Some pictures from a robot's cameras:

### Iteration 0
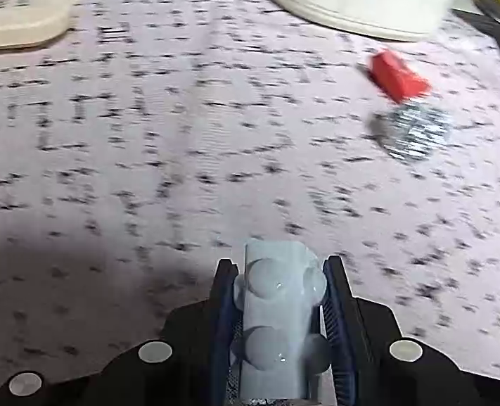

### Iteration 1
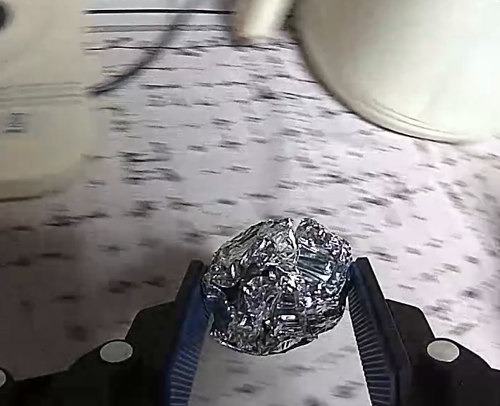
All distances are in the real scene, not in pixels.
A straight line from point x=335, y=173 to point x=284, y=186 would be 4 cm long.
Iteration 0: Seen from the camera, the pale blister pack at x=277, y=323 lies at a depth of 9 cm.
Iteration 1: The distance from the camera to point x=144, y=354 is 8 cm.
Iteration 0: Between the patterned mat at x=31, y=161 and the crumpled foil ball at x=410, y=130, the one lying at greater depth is the crumpled foil ball.
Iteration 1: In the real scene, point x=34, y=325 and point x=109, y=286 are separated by 4 cm, point to point.
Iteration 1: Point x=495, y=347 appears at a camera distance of 22 cm.
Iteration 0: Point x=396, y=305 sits 23 cm from the camera.
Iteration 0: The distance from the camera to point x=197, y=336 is 8 cm.
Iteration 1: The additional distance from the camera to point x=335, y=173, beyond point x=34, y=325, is 11 cm.
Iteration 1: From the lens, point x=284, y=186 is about 26 cm away.
